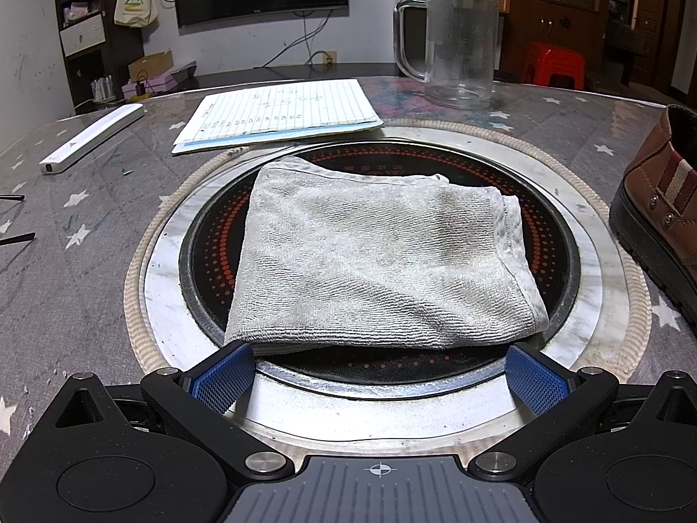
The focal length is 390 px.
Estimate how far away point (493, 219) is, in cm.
19.6
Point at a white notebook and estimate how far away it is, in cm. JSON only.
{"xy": [310, 107], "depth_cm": 37.4}
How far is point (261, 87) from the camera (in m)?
0.466
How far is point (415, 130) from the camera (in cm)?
34.2
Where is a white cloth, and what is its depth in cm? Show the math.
Location: (409, 262)
Edges: (241, 256), (524, 249)
Apparent span = √((524 − 241)² + (256 − 249)²) = 283 px
Physical span ≈ 14.2 cm
Depth = focal length × physical span ÷ apparent span = 390 × 14.2 ÷ 283 = 19.6 cm
